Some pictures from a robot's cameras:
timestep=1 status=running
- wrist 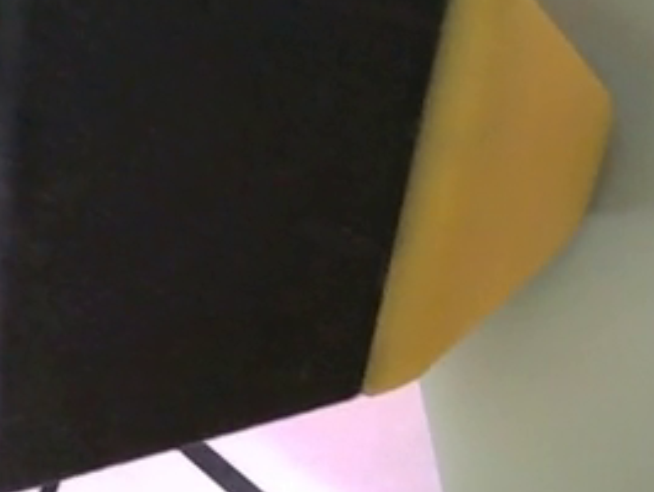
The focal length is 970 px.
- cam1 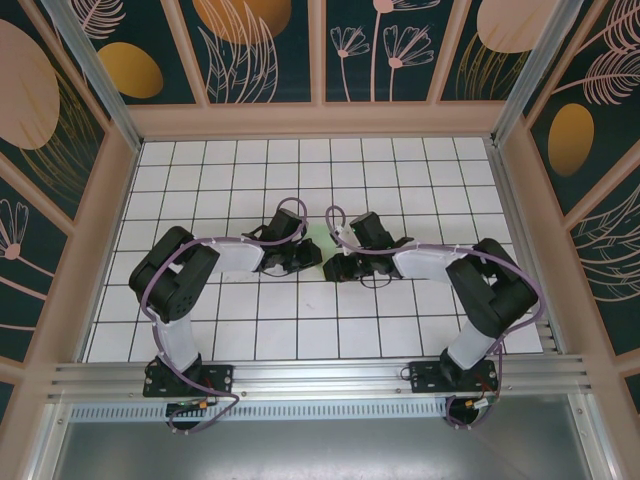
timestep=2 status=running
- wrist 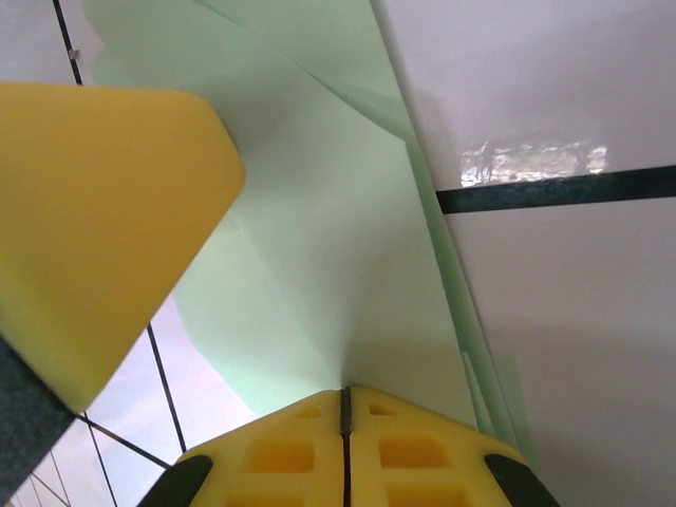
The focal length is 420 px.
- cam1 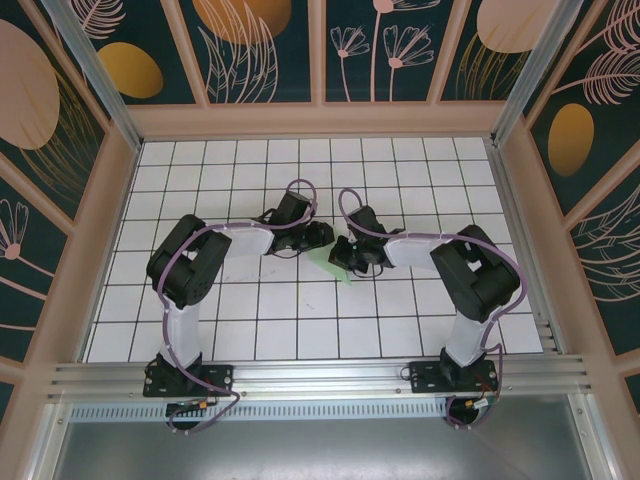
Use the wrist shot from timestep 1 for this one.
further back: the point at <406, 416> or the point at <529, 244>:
point at <406, 416>
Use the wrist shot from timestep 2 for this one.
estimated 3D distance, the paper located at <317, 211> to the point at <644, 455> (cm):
6.9
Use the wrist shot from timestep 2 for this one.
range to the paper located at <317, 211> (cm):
8.8
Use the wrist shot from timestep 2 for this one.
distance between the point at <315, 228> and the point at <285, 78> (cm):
3.1
